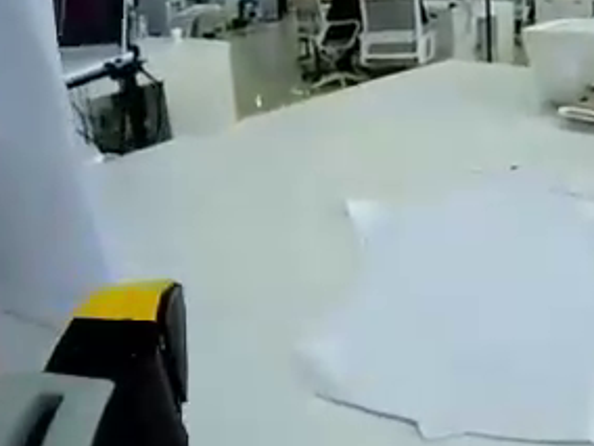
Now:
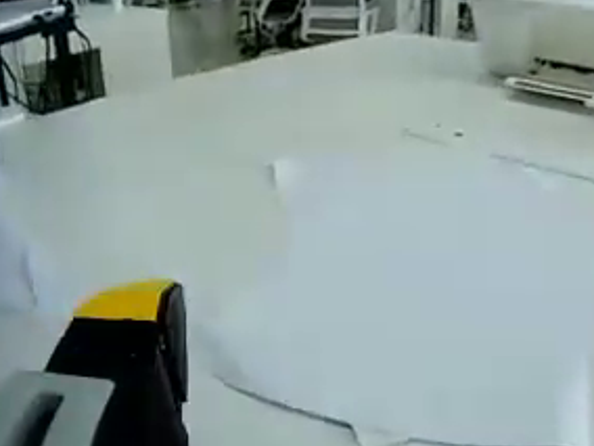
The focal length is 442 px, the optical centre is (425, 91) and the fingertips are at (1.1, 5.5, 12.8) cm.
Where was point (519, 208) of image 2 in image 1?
[569, 237]
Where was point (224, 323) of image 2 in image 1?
[312, 343]
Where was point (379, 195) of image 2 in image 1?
[443, 229]
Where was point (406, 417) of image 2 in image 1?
[462, 415]
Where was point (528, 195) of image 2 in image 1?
[576, 224]
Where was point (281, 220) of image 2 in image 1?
[353, 254]
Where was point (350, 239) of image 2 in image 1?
[418, 269]
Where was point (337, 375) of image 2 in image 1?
[406, 382]
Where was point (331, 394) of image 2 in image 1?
[401, 396]
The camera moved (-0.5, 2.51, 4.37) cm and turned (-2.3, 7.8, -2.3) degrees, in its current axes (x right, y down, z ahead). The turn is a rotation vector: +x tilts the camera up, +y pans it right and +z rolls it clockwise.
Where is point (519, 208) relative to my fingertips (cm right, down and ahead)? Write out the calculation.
In image 1: (569, 237)
Lens distortion: too large to triangulate
Depth by eye ≈ 35.4 cm
Right of the camera ≈ 7.9 cm
Down from the camera ≈ 9.7 cm
From the fingertips = (right, down, depth) − fingertips = (7.9, 9.7, 35.4) − (1.1, 5.5, 12.8) = (6.8, 4.2, 22.6) cm
Is that point where the fingertips would close? no
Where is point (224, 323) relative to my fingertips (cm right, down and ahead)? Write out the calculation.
In image 1: (312, 343)
Lens distortion: too large to triangulate
Depth by eye ≈ 20.8 cm
Right of the camera ≈ -11.4 cm
Down from the camera ≈ 13.2 cm
From the fingertips = (right, down, depth) − fingertips = (-11.4, 13.2, 20.8) − (1.1, 5.5, 12.8) = (-12.5, 7.7, 8.0) cm
Is that point where the fingertips would close? no
